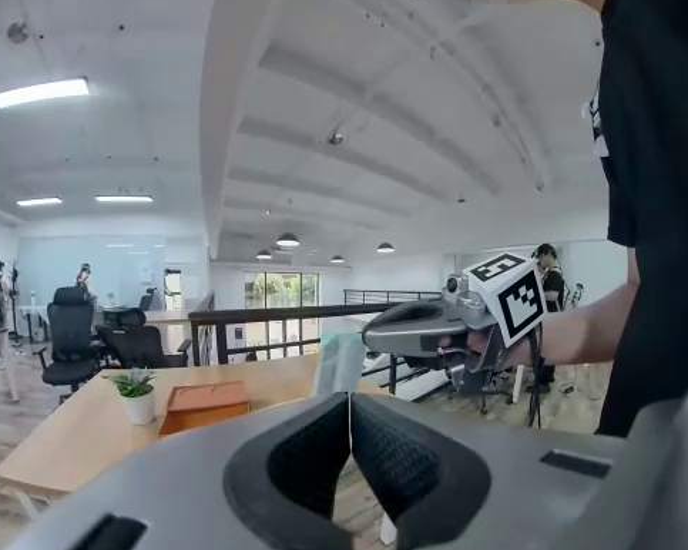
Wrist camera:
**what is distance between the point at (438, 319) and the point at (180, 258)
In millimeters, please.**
6310

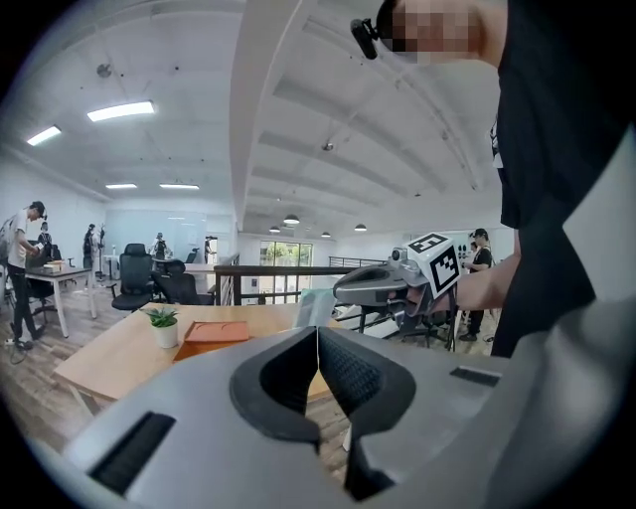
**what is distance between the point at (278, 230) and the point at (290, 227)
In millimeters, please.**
583

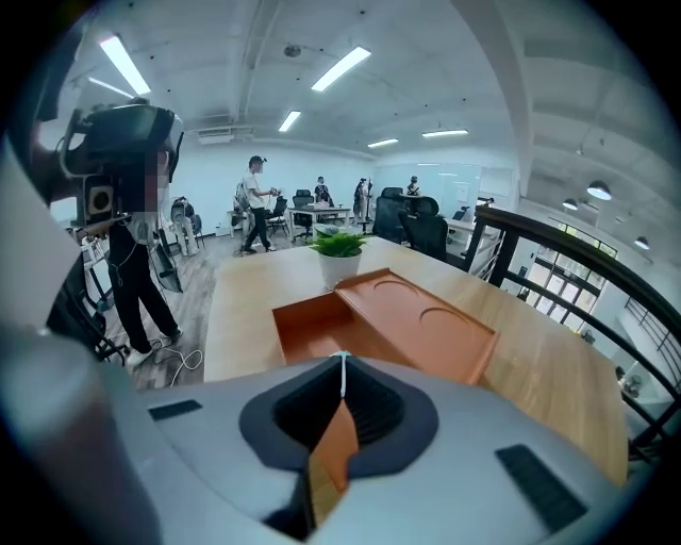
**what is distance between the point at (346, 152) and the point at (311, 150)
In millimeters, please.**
1257

